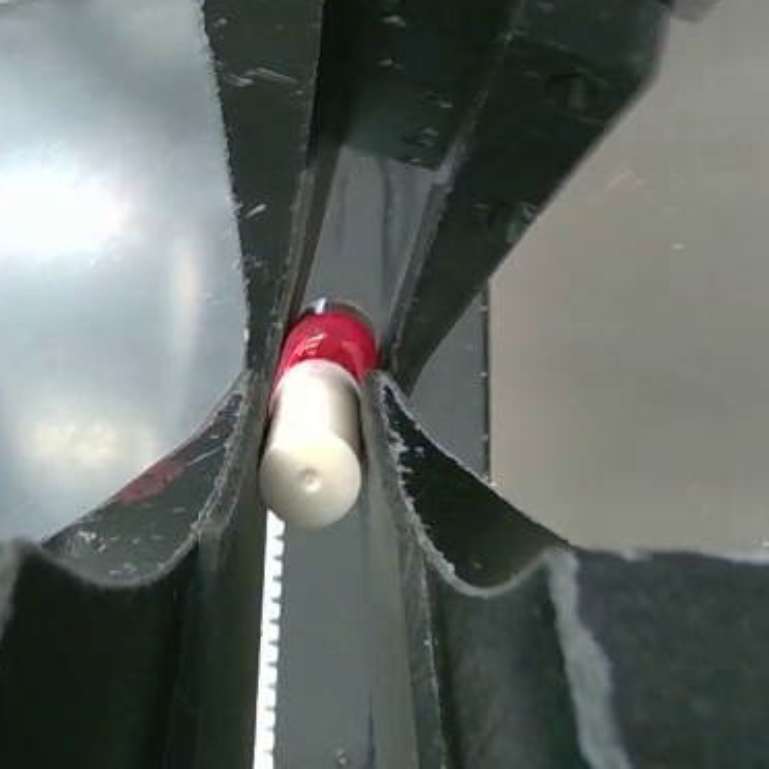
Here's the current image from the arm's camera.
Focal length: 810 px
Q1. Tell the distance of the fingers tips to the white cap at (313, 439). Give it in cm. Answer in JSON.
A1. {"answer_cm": 3.7}

